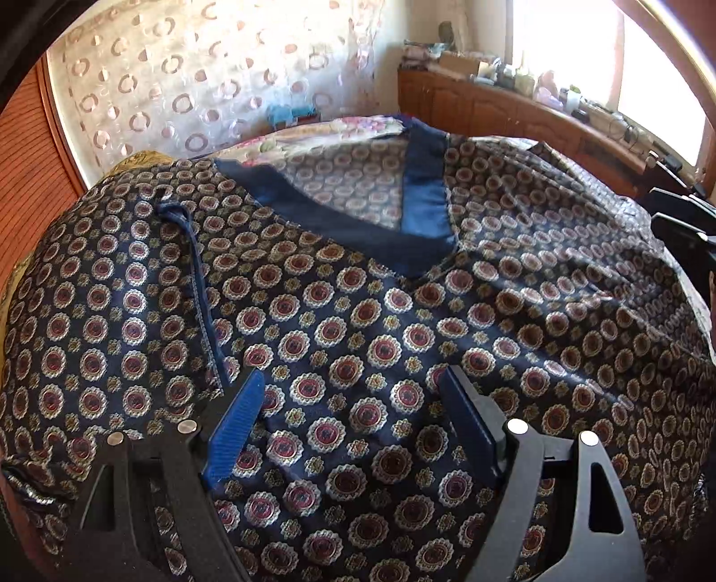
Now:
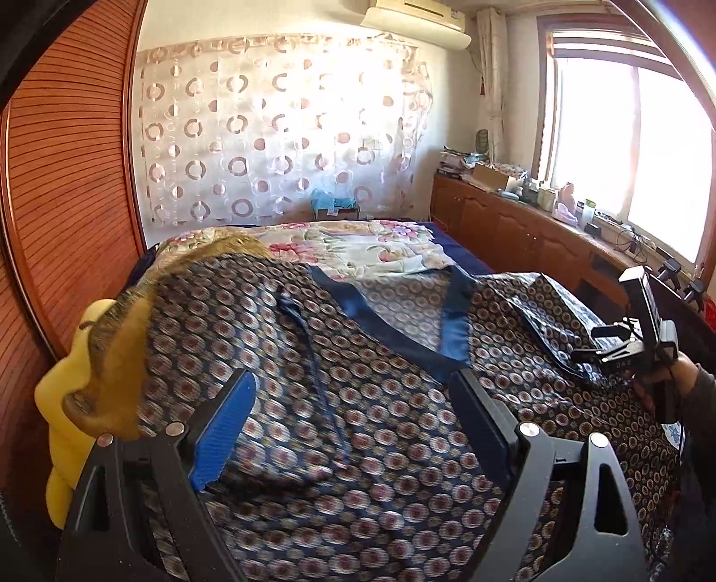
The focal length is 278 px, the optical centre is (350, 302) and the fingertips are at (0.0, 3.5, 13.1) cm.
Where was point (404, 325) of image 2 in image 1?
[346, 200]
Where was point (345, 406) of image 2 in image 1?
[243, 339]
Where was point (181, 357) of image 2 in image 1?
[24, 323]
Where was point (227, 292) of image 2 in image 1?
[87, 218]
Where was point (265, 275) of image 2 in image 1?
[148, 183]
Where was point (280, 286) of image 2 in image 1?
[164, 189]
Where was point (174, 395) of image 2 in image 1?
[15, 377]
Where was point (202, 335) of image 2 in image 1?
[45, 285]
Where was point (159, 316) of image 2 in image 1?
[22, 281]
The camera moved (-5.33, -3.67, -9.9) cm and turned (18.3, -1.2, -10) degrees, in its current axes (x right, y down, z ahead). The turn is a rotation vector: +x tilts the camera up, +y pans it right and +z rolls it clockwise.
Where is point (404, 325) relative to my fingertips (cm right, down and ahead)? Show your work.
In image 1: (346, 200)
Lens distortion: small
With the camera's turn undone = (346, 200) rotated by (-18.3, 1.2, 10) degrees = (361, 294)
Parallax in x = 361 - 404 = -43 px
Pixels from centre = 361 - 350 = 11 px
Depth = (focal length · move right - pixels from centre · move ahead) / parallax = (278 · (-5.33) - 11 · (-9.9)) / (-43) = (-1481.74 - (-108.9)) / (-43) = -1372.84 / (-43) = 31.9 cm
Right of the camera = (x - centre x) · depth / focal length = (404 - 350) · 31.9 / 278 = 6.2 cm
Down from the camera = (y - centre y) · depth / focal length = (325 - 302) · 31.9 / 278 = 2.6 cm
From the fingertips = (right, down, depth) - fingertips = (6.2, 2.6, 31.9) - (0.0, 3.5, 13.1) = (6.2, -0.9, 18.8) cm
Between the fingers? no
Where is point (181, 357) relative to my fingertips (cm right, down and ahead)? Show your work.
In image 1: (24, 323)
Lens distortion: too large to triangulate
Depth ≈ 16.5 cm
Right of the camera ≈ -11.8 cm
Down from the camera ≈ 3.8 cm
From the fingertips = (right, down, depth) - fingertips = (-11.8, 3.8, 16.5) - (0.0, 3.5, 13.1) = (-11.8, 0.3, 3.4) cm
Between the fingers? no
